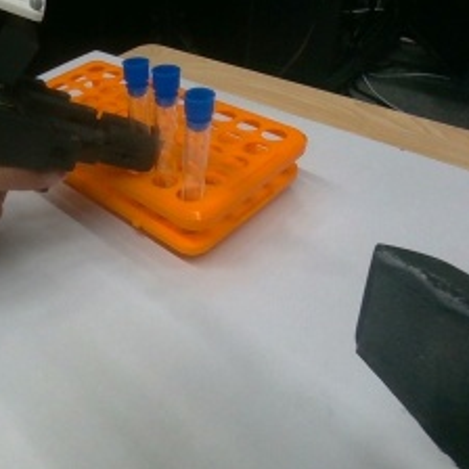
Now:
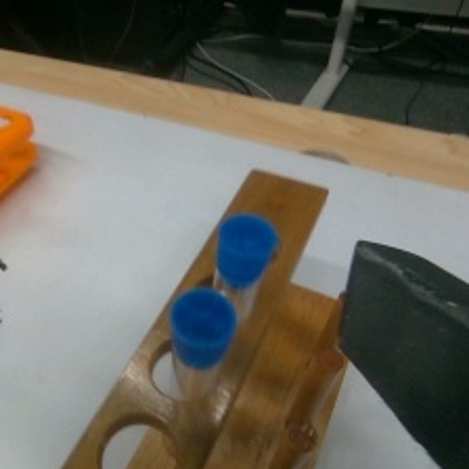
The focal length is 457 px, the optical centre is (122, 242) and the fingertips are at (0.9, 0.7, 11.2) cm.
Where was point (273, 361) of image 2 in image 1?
out of view
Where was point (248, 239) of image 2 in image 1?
out of view
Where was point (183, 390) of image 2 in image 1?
out of view
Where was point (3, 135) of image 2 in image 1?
[280, 149]
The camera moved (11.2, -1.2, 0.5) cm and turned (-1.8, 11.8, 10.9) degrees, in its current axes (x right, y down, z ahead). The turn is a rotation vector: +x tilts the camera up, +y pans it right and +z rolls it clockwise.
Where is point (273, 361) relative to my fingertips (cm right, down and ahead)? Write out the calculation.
In image 1: out of view, so can't triangulate
Depth by eye ≈ 21.9 cm
Right of the camera = (x - centre x) · depth / focal length = (273 - 122) · 21.9 / 457 = 7.2 cm
Down from the camera = (y - centre y) · depth / focal length = (361 - 242) · 21.9 / 457 = 5.7 cm
From the fingertips = (right, down, depth) - fingertips = (7.2, 5.7, 21.9) - (0.9, 0.7, 11.2) = (6.3, 5.0, 10.7) cm
Between the fingers? no
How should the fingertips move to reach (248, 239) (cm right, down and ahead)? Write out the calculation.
In image 1: out of view, so can't triangulate
Depth by eye ≈ 12.9 cm
Right of the camera = (x - centre x) · depth / focal length = (248 - 122) · 12.9 / 457 = 3.6 cm
Down from the camera = (y - centre y) · depth / focal length = (239 - 242) · 12.9 / 457 = -0.1 cm
From the fingertips = (right, down, depth) - fingertips = (3.6, -0.1, 12.9) - (0.9, 0.7, 11.2) = (2.7, -0.8, 1.7) cm
Between the fingers? no
